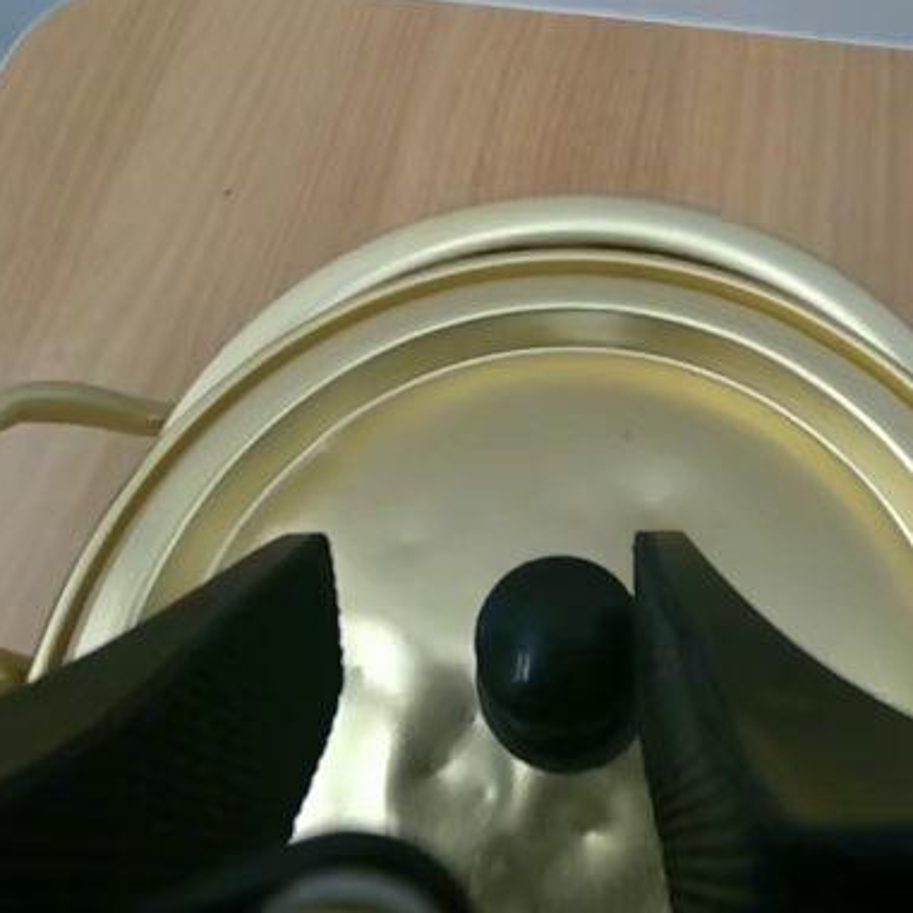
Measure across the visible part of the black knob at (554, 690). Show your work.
Actual span ≈ 3.0 cm
Endpoints: (554, 557), (554, 772)
Span in pixels = 772 - 557 = 215 px
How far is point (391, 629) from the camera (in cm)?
14.5
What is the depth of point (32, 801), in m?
0.063
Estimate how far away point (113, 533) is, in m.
0.154
